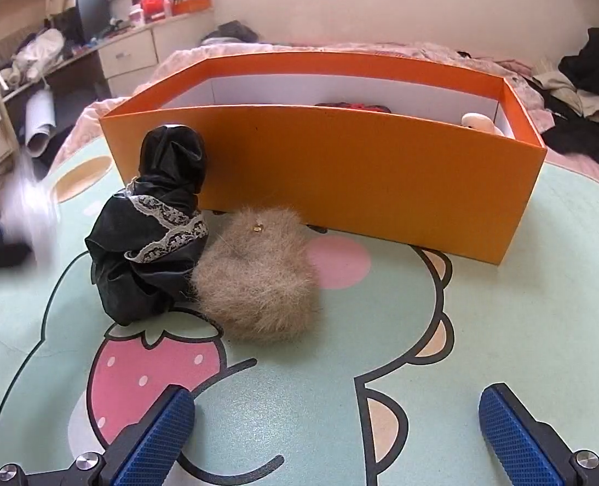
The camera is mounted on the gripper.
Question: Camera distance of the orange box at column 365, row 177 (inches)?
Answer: 6.4 inches

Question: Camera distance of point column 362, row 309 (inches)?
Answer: 6.3 inches

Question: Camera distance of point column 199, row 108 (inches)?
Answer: 6.5 inches

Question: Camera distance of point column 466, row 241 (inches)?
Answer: 6.6 inches

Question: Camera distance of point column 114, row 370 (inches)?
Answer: 5.8 inches

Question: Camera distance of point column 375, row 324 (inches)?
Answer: 6.0 inches

